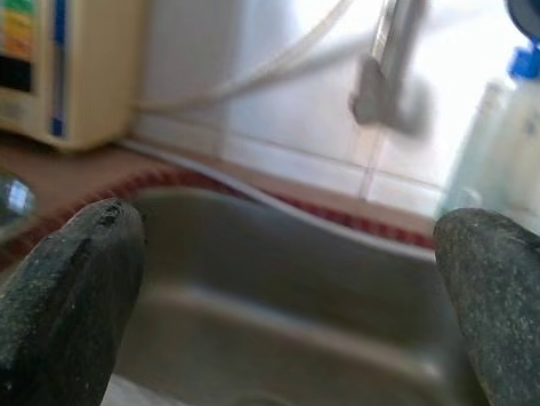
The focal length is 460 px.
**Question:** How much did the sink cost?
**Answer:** Can't tell from the photo.

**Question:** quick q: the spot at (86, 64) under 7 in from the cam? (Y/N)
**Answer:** N.

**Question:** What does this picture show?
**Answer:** Two dark gripper fingers are held over a metal sink, with a tiled wall, a white hose or cord, a beige box-like device and some clear bottles around it.

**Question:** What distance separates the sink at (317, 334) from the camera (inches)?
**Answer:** 20.7 in.

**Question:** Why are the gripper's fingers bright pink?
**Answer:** They aren't pink; the gripper's fingers are dark grey.

